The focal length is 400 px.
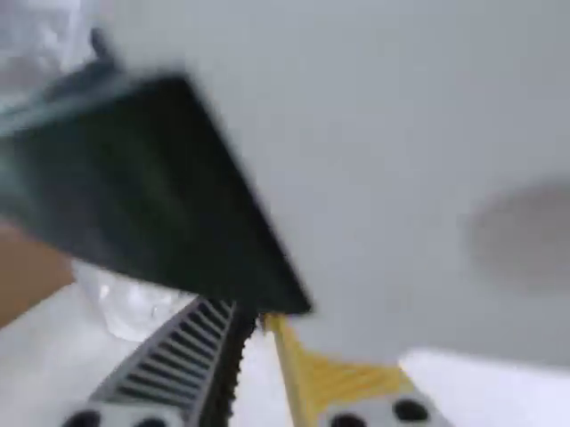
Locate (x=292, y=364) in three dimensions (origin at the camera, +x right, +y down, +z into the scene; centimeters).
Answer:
(0.1, 3.5, 9.4)

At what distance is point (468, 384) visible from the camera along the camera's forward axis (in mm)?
175

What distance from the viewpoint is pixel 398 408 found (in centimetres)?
7.7

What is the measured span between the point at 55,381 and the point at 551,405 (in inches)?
8.69

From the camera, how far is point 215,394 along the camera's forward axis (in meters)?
0.085

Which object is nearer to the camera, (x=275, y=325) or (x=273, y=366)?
(x=275, y=325)

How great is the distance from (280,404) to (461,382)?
80 millimetres

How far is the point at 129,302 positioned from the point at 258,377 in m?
0.081

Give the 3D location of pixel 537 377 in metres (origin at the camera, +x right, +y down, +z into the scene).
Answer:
(0.108, 0.071, 0.174)

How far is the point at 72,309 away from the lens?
0.712 feet

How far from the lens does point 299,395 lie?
83mm

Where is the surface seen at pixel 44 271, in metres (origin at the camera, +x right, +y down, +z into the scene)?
(-0.140, 0.033, 0.231)

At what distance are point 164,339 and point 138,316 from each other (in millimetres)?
125

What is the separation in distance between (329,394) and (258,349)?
11.9 cm

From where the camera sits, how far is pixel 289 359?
0.096 metres

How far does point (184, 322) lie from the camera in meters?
0.101

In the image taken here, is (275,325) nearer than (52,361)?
Yes

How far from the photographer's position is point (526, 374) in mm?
175

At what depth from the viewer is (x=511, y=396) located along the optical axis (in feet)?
0.560

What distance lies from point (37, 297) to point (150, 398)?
0.605 feet

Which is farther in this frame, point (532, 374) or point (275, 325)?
point (532, 374)
